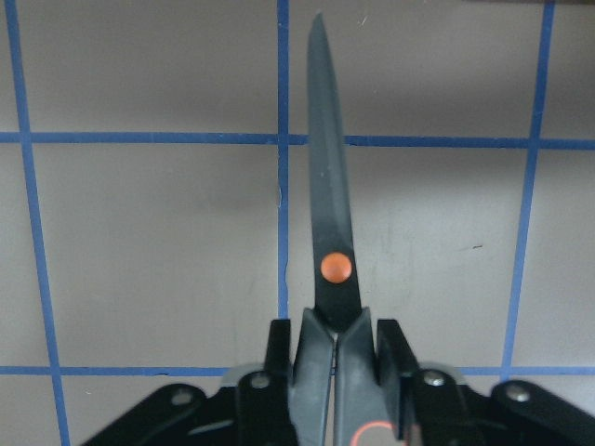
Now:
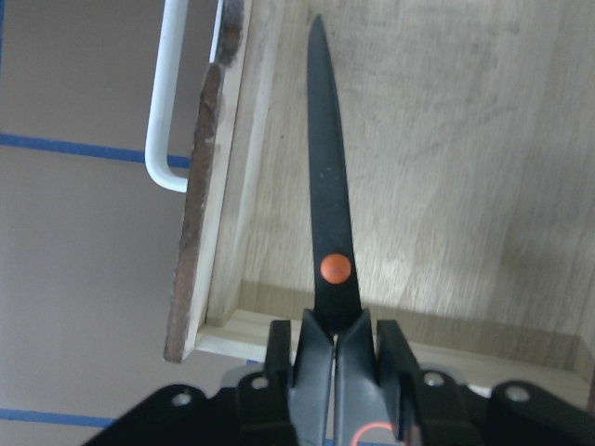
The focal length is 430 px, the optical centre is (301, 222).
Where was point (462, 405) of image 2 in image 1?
on the gripper
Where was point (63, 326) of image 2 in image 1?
[101, 41]
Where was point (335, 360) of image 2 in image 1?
moved
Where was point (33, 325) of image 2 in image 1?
[73, 43]
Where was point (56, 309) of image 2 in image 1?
[92, 24]
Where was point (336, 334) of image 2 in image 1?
moved
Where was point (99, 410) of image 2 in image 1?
[146, 122]
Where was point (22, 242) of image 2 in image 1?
out of view
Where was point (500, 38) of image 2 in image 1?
out of view
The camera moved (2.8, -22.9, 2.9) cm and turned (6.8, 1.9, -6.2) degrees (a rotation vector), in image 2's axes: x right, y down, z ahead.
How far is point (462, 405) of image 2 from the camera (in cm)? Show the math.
Match in image 1: it moves with the camera, so can't triangulate
Estimated depth ≈ 10.3 cm
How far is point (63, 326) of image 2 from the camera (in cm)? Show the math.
Match in image 1: (101, 41)
Lens distortion: small
Corrected for the turn = (101, 41) rotated by (-6.8, -1.9, 6.2) degrees = (110, 76)
Shift in y = 76 - 326 = -250 px
Pixels from centre = 76 - 222 = -146 px
Depth = (focal length × move down - pixels from centre × move ahead) / shift = (430 × (-22.9) - (-146) × 2.9) / (-250) = (-9847 - (-423.4)) / (-250) = -9423.6 / (-250) = 37.7 cm
